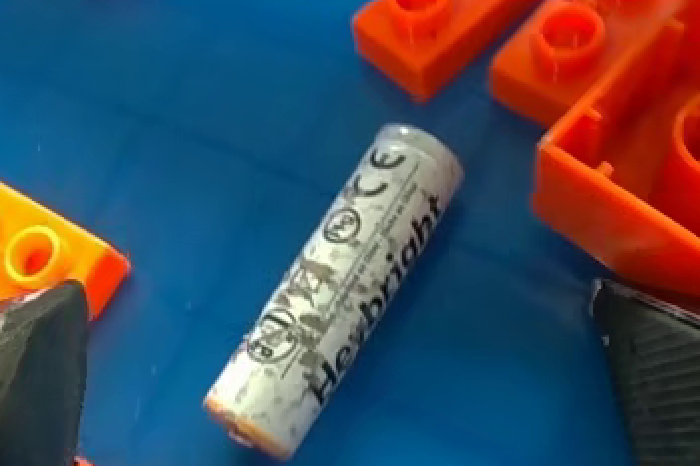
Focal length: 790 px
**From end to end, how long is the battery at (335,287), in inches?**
Estimated 1.9 in.

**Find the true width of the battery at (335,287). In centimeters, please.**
Something like 1.4 cm.

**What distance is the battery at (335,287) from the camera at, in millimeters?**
103 mm.

